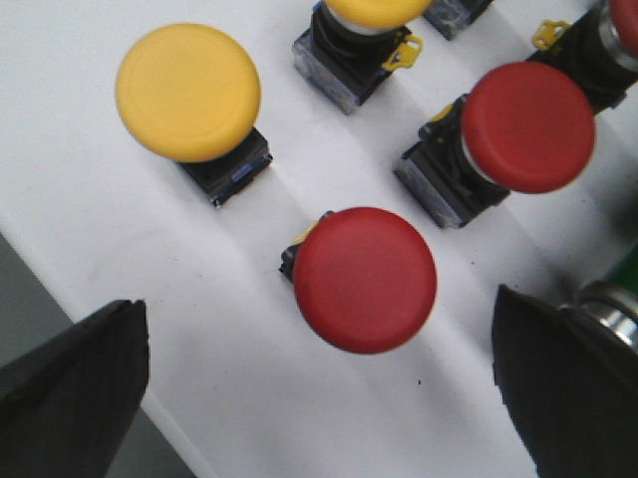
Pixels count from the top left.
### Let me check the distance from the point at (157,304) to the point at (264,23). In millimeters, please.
Best guess: 126 millimeters.

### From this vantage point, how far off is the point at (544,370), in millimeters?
It's 85 millimeters away.

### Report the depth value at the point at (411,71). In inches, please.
Its depth is about 8.5 inches.

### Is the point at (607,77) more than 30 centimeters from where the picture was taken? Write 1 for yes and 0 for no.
0

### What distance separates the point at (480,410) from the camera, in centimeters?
Close to 19.7 centimeters.

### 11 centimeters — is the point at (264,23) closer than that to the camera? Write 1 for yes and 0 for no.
0

